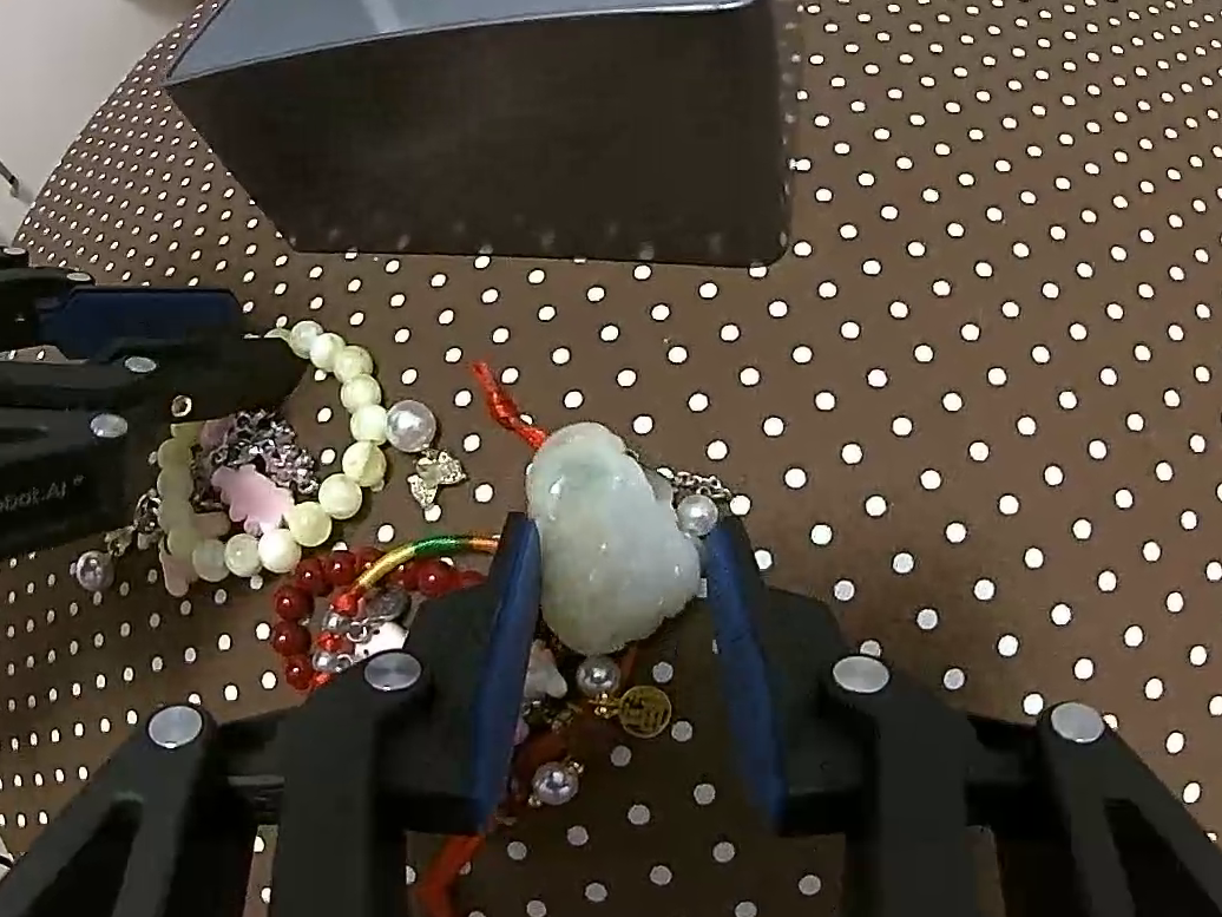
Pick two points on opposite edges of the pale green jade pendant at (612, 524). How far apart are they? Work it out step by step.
Physical size ≈ 3.8 cm
Edge pixels: (598, 423), (629, 643)
Apparent size = √((629 − 598)² + (643 − 423)²) = 222 px
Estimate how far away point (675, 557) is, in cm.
11.6
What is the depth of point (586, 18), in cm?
10.9
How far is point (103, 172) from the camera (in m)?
0.26
